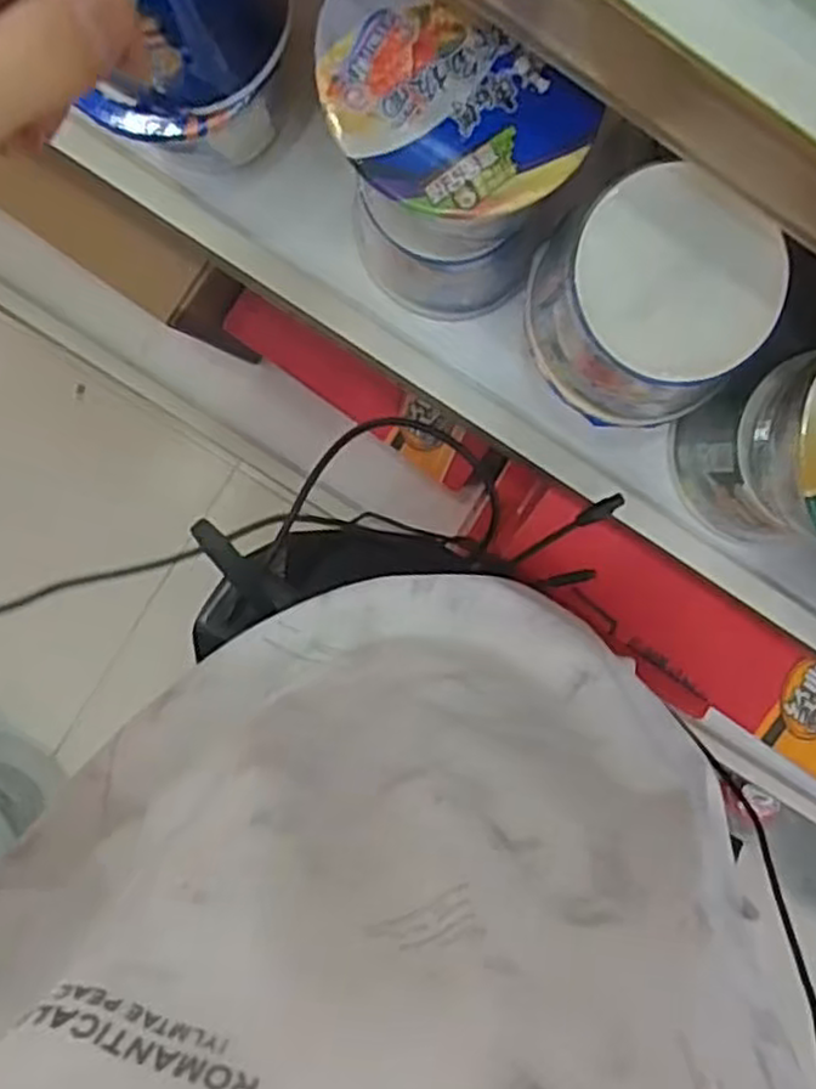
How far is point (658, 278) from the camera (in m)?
0.409
